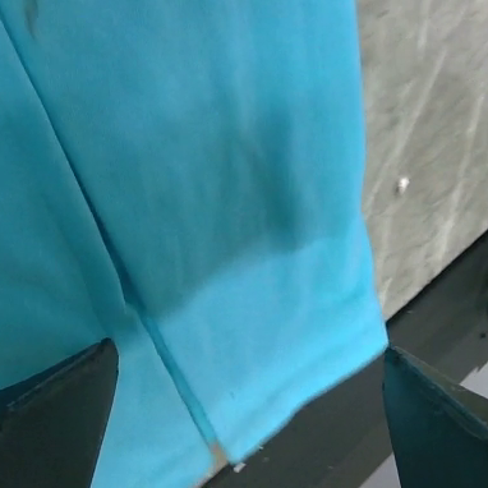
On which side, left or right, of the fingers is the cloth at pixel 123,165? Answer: left
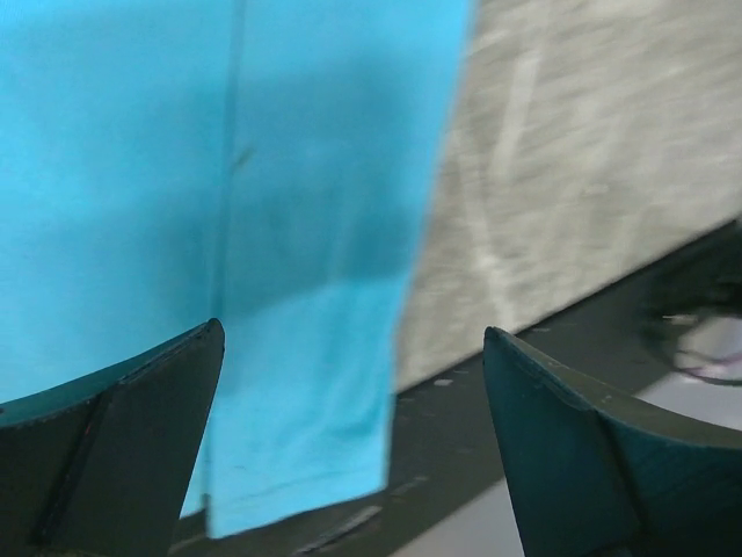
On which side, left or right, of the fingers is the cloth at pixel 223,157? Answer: left
